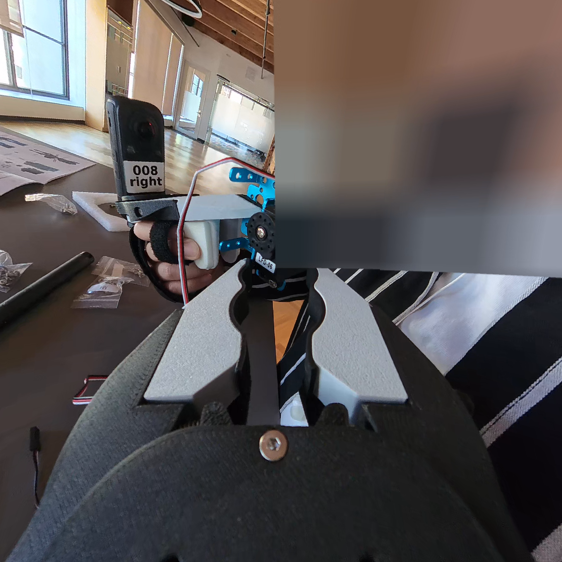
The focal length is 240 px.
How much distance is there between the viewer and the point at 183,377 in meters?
0.068

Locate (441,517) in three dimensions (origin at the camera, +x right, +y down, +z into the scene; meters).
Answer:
(0.028, 0.041, 0.041)

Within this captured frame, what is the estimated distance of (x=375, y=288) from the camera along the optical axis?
0.210 meters

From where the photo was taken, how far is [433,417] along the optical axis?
0.191ft

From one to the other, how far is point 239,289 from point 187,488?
6.9cm

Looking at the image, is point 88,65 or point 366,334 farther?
point 88,65

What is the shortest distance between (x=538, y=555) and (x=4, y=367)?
0.334m

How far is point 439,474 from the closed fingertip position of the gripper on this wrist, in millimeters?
122

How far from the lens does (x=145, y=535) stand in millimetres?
39

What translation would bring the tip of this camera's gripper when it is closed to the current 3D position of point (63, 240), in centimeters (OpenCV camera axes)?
(-28.9, -4.0, 16.1)

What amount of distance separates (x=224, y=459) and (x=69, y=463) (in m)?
0.035

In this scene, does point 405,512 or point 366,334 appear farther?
point 366,334

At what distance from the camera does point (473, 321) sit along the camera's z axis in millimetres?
155

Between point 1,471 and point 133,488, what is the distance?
17.8cm

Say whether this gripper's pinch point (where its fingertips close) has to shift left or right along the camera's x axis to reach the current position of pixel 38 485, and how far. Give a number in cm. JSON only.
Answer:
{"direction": "left", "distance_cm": 14.1}

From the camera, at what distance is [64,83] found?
4.265 meters

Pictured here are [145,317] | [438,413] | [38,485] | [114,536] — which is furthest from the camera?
[145,317]

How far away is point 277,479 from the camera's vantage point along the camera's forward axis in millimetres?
45

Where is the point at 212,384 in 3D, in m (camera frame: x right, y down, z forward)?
(-0.019, 0.029, 0.067)

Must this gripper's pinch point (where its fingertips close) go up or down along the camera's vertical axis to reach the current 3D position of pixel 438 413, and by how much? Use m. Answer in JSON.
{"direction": "down", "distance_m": 0.048}

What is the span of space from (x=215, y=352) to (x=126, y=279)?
0.269m

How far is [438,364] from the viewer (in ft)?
0.513

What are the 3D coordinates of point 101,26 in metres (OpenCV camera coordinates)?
(-2.972, -4.212, 3.902)

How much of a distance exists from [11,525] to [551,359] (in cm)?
29.5

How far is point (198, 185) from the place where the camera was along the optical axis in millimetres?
4171

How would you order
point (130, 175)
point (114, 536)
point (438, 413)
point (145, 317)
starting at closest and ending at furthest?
1. point (114, 536)
2. point (438, 413)
3. point (130, 175)
4. point (145, 317)

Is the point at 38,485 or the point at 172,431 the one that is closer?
the point at 172,431
